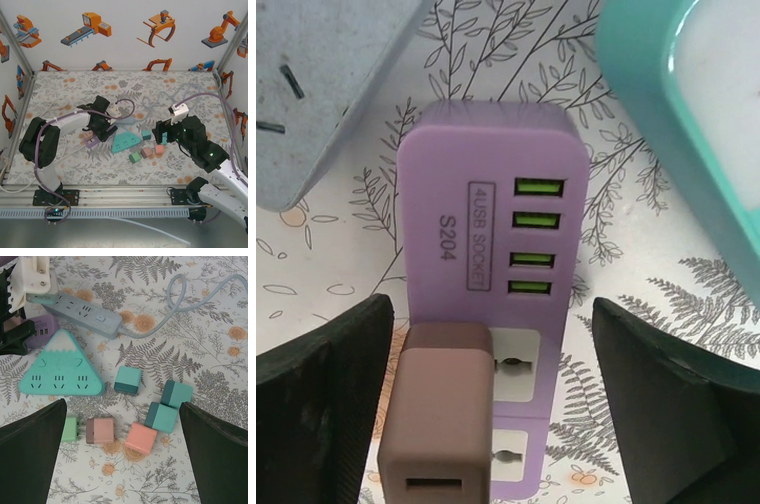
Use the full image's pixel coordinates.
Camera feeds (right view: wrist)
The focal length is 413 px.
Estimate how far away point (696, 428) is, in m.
0.072
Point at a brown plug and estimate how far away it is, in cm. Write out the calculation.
Location: (435, 419)
Opposite edges: (388, 413), (492, 414)
Apparent span = sqrt((492 - 388)**2 + (414 - 413)**2) = 104 px
True span ~ 2.6 cm
Distance from the camera = focal length * true span / apparent span = 413 * 2.6 / 104 = 10.3 cm
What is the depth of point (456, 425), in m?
0.098
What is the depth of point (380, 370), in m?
0.134
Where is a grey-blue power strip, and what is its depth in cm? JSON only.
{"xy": [260, 95], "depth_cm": 9.9}
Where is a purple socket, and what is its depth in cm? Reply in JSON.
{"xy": [491, 210], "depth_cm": 10.9}
